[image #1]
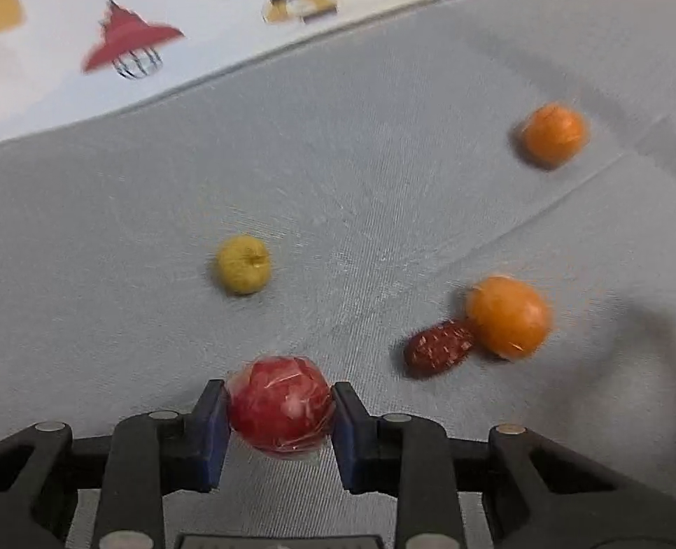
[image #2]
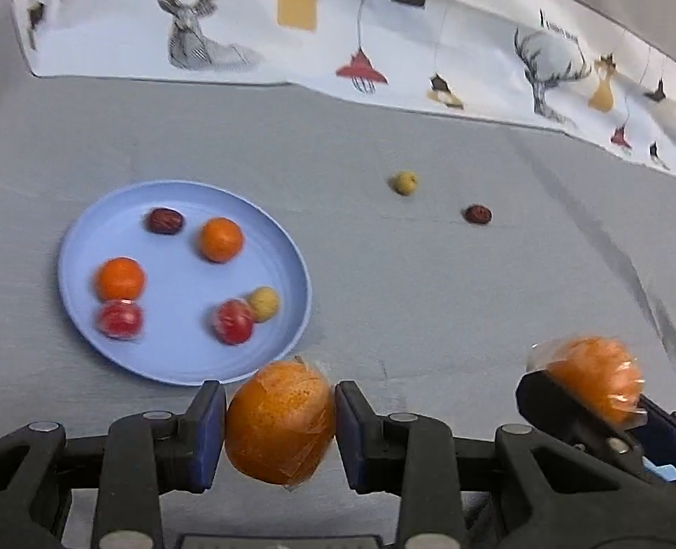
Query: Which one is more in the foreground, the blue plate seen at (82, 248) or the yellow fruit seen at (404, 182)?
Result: The blue plate.
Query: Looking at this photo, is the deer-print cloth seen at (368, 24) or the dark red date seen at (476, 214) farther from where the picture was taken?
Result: The deer-print cloth.
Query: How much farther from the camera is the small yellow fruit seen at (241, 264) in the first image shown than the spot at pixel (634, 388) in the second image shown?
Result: 62 millimetres.
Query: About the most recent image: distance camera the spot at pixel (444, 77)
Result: Approximately 779 millimetres.
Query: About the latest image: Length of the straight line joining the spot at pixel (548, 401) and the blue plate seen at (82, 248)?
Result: Approximately 353 millimetres.
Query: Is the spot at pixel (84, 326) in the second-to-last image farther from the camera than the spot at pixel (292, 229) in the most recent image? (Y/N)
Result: N.
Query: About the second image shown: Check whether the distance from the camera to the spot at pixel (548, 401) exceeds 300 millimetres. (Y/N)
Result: N.
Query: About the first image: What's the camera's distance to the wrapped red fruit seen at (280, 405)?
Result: Approximately 134 millimetres.
